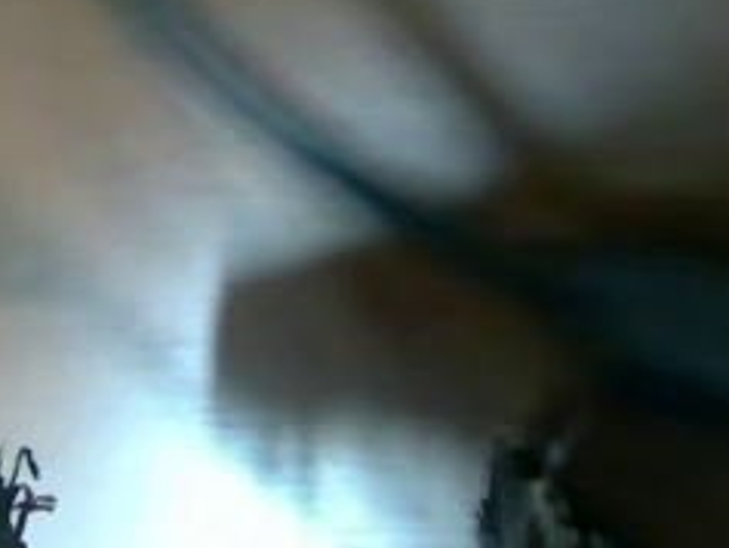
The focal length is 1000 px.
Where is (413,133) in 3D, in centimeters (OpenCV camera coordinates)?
(0.4, -1.3, 9.4)

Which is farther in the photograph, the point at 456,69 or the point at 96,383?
the point at 96,383

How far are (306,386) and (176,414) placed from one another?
18 millimetres

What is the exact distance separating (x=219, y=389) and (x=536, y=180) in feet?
0.141

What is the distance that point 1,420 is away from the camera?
12.7 centimetres

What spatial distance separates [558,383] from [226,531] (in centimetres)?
4.4

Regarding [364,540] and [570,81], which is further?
[364,540]

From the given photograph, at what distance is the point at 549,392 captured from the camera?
0.315ft

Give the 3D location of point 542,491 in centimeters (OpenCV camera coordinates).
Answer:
(1.6, 1.9, 9.5)

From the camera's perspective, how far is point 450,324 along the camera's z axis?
0.098 metres

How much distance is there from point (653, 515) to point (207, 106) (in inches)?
2.25

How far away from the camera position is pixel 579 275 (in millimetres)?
92

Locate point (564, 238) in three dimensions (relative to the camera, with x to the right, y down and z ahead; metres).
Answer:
(0.017, -0.003, 0.091)

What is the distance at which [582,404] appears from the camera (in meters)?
0.095

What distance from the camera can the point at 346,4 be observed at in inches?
3.65

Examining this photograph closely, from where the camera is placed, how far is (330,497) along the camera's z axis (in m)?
0.109

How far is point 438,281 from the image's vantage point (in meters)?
0.097

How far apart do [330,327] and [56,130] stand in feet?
0.127

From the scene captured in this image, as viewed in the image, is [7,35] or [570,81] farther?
[7,35]

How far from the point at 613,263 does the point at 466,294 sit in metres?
0.014

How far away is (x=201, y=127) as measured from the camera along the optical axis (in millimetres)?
102
